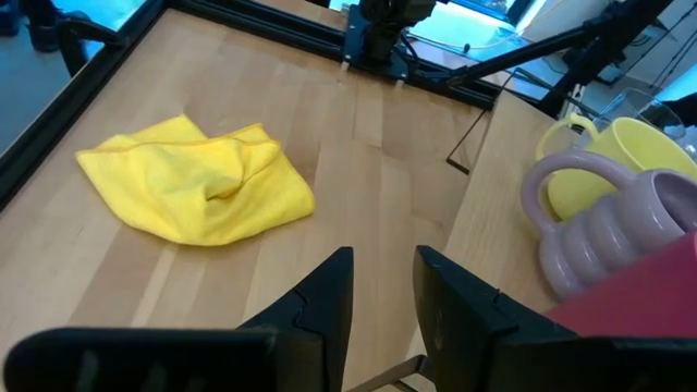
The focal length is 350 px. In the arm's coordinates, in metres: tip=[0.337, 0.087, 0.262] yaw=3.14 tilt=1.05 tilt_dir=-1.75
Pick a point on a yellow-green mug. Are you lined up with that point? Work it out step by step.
Yellow-green mug: pixel (657, 154)
Going straight down, the gripper lands: below the image
Offset right in the image: about 0.300 m
Offset up in the image: about 0.180 m
Image right, in the arm's axes = (cos(yaw), sin(yaw)) = (cos(3.14), sin(3.14)) = (-1.000, 0.002)
Image up, in the arm's axes = (-sin(yaw), cos(yaw)) = (-0.002, -1.000)
Move = offset right * image right + offset up * image up = 0.300 * (-1.000, 0.002) + 0.180 * (-0.002, -1.000) = (-0.300, -0.179) m
Goal = tip + move = (0.337, 0.087) + (-0.300, -0.179) = (0.037, -0.092) m
Length of the move = sqrt((-0.300)^2 + (-0.179)^2) = 0.349 m
Lined up (within 0.02 m)? 0.349 >= 0.02, so no
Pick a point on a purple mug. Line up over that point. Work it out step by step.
Purple mug: pixel (639, 217)
Going straight down, the gripper lands: below the image
Offset right in the image: about 0.195 m
Offset up in the image: about 0.078 m
Image right, in the arm's axes = (cos(yaw), sin(yaw)) = (cos(3.14), sin(3.14)) = (-1.000, 0.002)
Image up, in the arm's axes = (-sin(yaw), cos(yaw)) = (-0.002, -1.000)
Move = offset right * image right + offset up * image up = 0.195 * (-1.000, 0.002) + 0.078 * (-0.002, -1.000) = (-0.195, -0.078) m
Goal = tip + move = (0.337, 0.087) + (-0.195, -0.078) = (0.142, 0.009) m
Length of the move = sqrt((-0.195)^2 + (-0.078)^2) = 0.210 m
Lined up before moving (within 0.02 m)? 0.210 >= 0.02, so no
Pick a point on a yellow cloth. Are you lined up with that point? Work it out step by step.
Yellow cloth: pixel (199, 190)
Going straight down, the gripper lands: below the image
Offset right in the image: about -0.104 m
Offset up in the image: about 0.169 m
Image right, in the arm's axes = (cos(yaw), sin(yaw)) = (cos(3.14), sin(3.14)) = (-1.000, 0.002)
Image up, in the arm's axes = (-sin(yaw), cos(yaw)) = (-0.002, -1.000)
Move = offset right * image right + offset up * image up = -0.104 * (-1.000, 0.002) + 0.169 * (-0.002, -1.000) = (0.104, -0.169) m
Goal = tip + move = (0.337, 0.087) + (0.104, -0.169) = (0.441, -0.082) m
Length of the move = sqrt(0.104^2 + (-0.169)^2) = 0.198 m
Lined up (within 0.02 m)? 0.198 >= 0.02, so no
